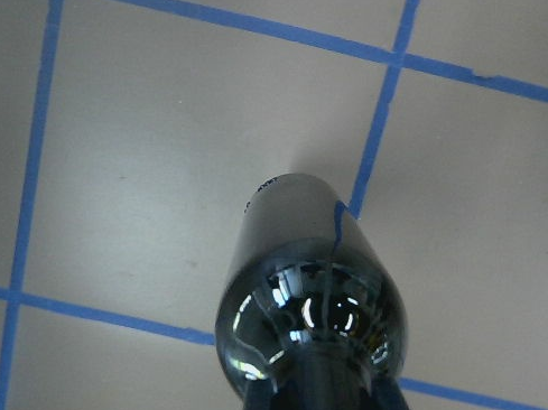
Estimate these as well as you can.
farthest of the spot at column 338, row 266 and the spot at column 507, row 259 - the spot at column 507, row 259
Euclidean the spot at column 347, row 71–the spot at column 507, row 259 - 18.7 cm
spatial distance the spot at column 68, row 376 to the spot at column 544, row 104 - 42.4 cm
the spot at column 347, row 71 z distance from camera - 36.9 cm
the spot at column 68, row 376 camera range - 42.5 cm
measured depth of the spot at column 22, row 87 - 38.2 cm
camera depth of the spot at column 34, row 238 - 40.3 cm
